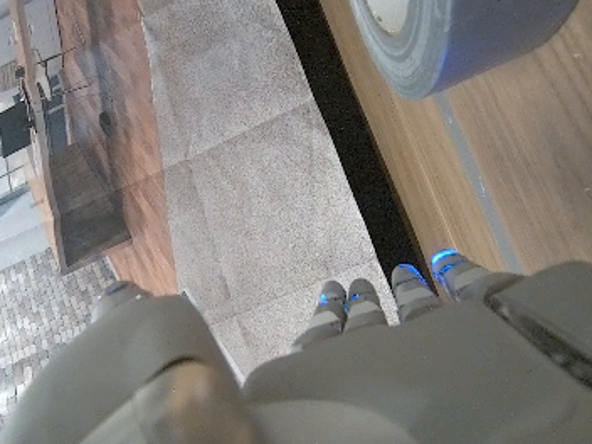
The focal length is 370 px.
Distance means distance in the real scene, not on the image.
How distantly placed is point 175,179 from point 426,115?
1.141 feet

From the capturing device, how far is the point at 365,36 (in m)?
0.229

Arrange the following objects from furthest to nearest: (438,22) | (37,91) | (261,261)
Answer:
(37,91)
(261,261)
(438,22)

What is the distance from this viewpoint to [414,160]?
39.3 cm

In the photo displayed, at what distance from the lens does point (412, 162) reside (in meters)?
0.405

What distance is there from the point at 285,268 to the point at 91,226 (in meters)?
0.299

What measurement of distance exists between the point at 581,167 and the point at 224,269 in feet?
1.307

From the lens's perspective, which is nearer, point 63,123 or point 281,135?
point 281,135

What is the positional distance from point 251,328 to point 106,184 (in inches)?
11.68

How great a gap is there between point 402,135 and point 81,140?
1.548 feet

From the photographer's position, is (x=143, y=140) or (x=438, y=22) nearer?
(x=438, y=22)

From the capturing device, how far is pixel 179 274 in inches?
19.84

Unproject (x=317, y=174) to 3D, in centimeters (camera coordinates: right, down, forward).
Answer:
(2.5, -5.8, 50.5)

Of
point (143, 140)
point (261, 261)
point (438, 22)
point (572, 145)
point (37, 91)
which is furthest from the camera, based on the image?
point (37, 91)

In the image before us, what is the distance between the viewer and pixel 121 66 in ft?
1.862

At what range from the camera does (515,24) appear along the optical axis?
14.8 centimetres

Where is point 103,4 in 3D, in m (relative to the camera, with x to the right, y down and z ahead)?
(-0.317, -0.327, 0.590)

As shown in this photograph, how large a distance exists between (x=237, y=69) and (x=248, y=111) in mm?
63

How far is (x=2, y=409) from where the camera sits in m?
0.503

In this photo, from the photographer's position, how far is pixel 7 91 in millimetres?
587

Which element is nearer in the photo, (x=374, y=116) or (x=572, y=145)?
(x=572, y=145)

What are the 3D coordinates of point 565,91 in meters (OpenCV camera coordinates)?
(0.112, -0.050, 0.171)

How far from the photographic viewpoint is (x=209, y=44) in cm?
55.4
